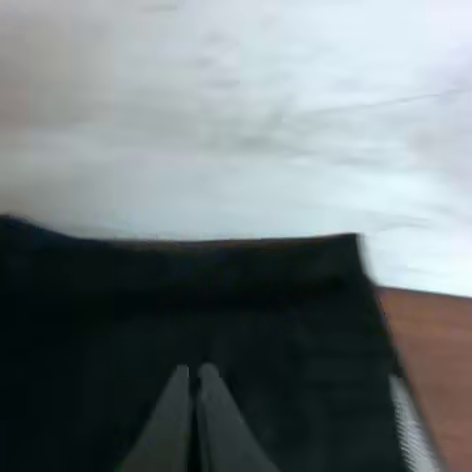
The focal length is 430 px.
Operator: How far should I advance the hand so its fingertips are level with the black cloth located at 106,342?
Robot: About 5.3 inches.
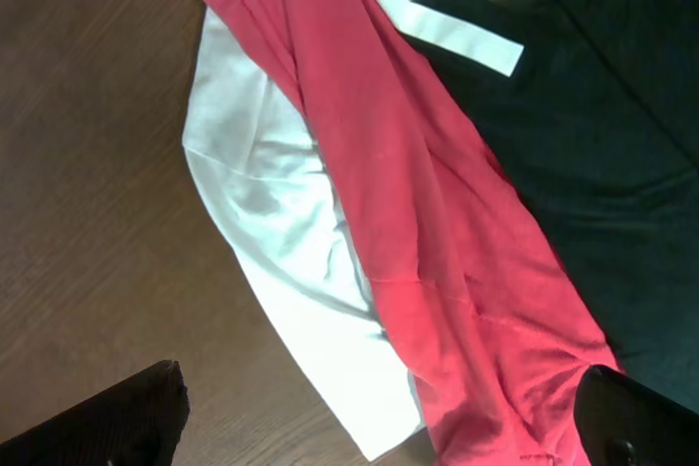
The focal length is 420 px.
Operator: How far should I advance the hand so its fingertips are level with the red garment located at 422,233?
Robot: About 5.0 inches.
